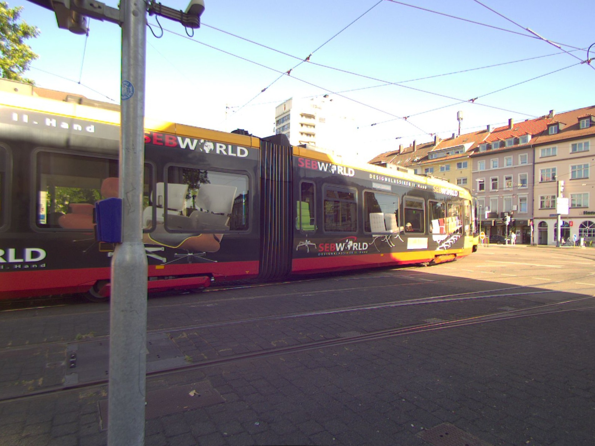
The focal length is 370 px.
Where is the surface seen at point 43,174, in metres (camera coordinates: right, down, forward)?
(-3.96, -0.72, 5.62)

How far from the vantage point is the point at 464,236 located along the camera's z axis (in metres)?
16.5

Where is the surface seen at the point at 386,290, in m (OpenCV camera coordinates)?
(1.91, 1.40, 7.91)

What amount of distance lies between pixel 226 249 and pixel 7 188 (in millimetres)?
3728

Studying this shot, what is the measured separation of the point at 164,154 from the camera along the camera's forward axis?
270 inches

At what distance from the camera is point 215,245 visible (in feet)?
24.2

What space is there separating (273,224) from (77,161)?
443 cm

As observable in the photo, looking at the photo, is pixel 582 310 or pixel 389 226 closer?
pixel 582 310

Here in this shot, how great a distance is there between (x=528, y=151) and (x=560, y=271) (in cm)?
5279

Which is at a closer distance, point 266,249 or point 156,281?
point 156,281

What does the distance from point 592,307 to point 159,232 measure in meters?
7.97

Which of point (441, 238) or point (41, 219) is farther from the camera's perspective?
point (441, 238)

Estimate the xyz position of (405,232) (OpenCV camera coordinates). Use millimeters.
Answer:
(3687, 298, 12603)

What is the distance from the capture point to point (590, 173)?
1950 inches

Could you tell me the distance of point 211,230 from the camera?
7.28 m

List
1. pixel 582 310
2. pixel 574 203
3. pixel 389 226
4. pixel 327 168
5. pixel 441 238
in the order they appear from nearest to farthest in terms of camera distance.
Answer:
pixel 582 310, pixel 327 168, pixel 389 226, pixel 441 238, pixel 574 203

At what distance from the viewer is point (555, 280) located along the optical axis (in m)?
10.0

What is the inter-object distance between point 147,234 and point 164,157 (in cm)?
142

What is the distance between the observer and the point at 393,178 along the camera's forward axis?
12.1 m

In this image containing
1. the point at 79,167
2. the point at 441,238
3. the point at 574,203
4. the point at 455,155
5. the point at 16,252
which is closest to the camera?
the point at 16,252

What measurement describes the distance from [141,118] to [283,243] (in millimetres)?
7093

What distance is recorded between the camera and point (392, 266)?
13.0m

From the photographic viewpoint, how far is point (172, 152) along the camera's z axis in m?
6.92
